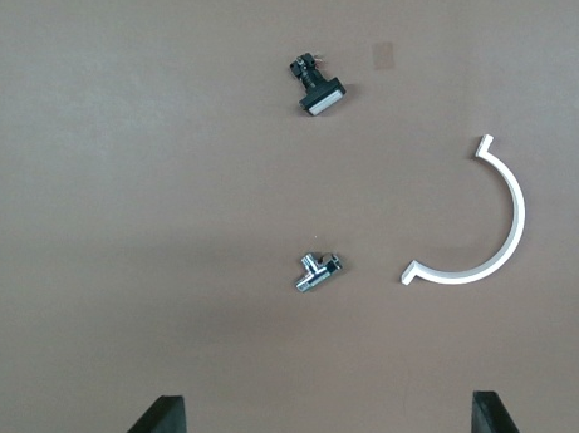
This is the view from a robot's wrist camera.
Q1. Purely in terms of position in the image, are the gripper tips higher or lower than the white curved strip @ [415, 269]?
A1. lower

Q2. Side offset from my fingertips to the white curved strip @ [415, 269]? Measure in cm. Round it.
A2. right by 7

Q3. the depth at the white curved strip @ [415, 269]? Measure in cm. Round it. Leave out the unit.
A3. 57

